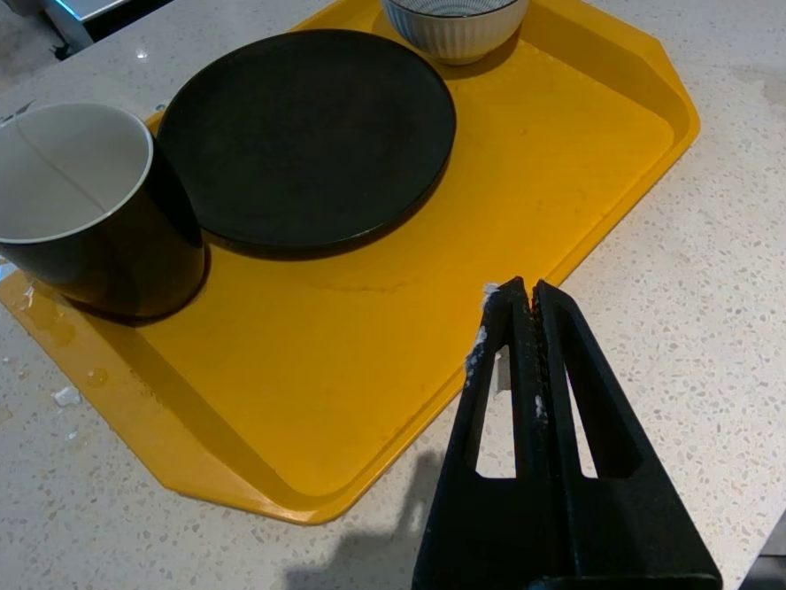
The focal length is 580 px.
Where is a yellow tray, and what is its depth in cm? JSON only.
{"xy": [369, 354], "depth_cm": 33.7}
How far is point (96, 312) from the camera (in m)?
0.324
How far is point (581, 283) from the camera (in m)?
0.363
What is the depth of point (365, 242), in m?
0.374
